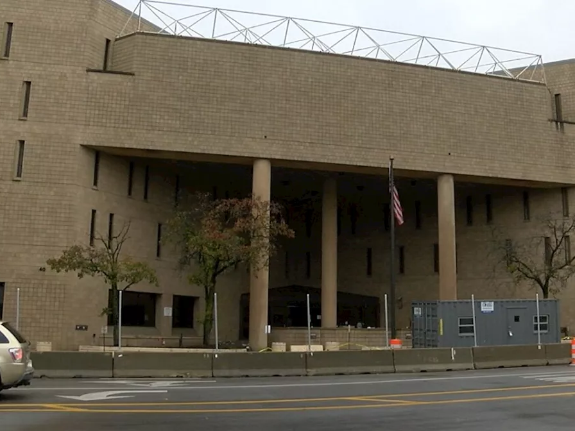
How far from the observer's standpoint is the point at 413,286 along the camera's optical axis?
170 feet

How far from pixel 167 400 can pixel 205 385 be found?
4145mm

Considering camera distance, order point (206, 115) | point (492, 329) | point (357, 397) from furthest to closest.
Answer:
point (206, 115), point (492, 329), point (357, 397)

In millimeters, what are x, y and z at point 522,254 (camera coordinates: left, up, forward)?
(-16558, -2780, 45309)

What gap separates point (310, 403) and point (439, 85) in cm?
3079

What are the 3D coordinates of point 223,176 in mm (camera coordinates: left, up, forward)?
(4498, 2721, 46179)

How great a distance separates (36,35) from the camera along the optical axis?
3528 cm

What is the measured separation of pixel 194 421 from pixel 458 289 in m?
40.5

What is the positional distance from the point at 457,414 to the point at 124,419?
19.9 ft

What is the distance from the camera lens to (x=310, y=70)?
127 feet

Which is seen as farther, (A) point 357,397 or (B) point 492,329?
(B) point 492,329

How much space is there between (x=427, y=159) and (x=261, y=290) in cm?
1300

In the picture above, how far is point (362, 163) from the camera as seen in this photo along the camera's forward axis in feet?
127

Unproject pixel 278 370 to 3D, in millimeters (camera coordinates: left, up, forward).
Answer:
(288, -5277, 22344)

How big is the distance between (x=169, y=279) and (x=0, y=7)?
17.9 meters

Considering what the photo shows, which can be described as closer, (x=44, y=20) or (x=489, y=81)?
(x=44, y=20)

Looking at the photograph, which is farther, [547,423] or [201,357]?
[201,357]

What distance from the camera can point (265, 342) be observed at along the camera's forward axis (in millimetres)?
36585

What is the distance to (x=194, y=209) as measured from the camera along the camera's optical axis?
38.6 metres

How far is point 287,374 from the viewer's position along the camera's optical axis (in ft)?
73.2

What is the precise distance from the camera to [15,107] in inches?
1355

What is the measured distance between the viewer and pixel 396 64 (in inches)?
1590

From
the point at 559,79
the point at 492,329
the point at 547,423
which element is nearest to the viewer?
the point at 547,423
